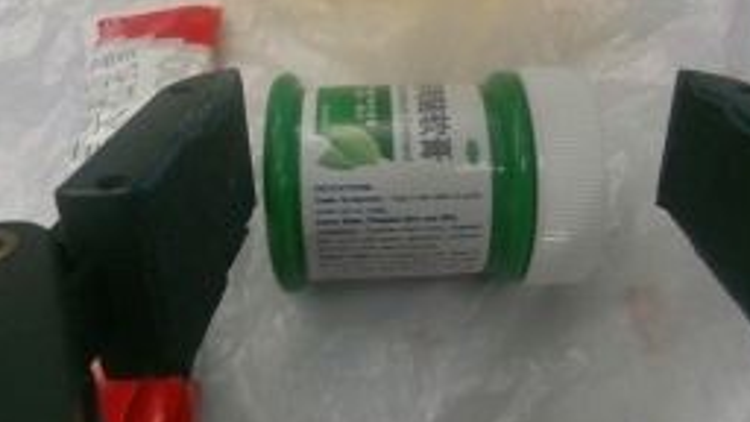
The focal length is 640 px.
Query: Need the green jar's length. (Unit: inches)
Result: 2.2 inches
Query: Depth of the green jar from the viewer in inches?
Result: 4.1 inches
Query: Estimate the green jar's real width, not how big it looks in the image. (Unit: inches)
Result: 1.3 inches
